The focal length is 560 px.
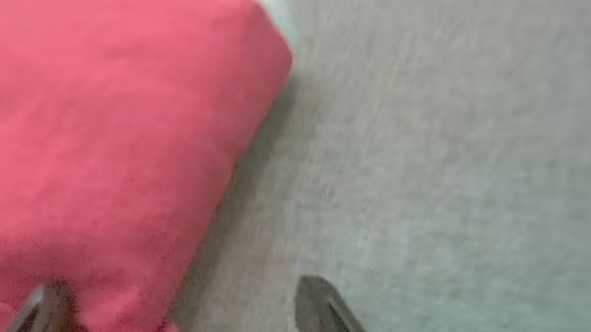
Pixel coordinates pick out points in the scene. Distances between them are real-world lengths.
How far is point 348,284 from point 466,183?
0.101 ft

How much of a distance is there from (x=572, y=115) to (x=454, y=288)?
45 mm

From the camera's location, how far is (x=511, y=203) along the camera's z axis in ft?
0.376

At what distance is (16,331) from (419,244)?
0.075 m

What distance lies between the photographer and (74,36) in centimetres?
11.9

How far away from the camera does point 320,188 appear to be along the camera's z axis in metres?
0.125

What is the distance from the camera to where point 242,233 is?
121 mm

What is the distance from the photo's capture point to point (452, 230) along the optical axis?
0.370ft

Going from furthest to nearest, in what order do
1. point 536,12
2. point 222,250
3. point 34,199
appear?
1. point 536,12
2. point 222,250
3. point 34,199

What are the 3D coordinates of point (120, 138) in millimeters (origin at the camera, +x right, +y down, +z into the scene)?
(-33, -6, 105)

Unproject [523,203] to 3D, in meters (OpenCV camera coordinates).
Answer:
(0.042, 0.008, 0.114)

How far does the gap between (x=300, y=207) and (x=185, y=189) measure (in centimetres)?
2.8

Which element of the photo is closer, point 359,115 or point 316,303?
point 316,303

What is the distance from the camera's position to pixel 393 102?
0.137 m

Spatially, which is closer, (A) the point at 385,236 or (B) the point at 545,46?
(A) the point at 385,236

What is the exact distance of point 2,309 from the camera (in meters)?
0.088

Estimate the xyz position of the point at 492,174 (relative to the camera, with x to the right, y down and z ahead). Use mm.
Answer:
(37, 2, 120)

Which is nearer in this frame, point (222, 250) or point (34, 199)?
point (34, 199)

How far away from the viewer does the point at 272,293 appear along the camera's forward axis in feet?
0.364

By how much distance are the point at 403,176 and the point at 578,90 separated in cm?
3.9

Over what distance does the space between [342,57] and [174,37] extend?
48mm

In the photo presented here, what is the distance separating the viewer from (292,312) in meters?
0.108

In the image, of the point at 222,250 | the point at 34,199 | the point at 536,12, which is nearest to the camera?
the point at 34,199
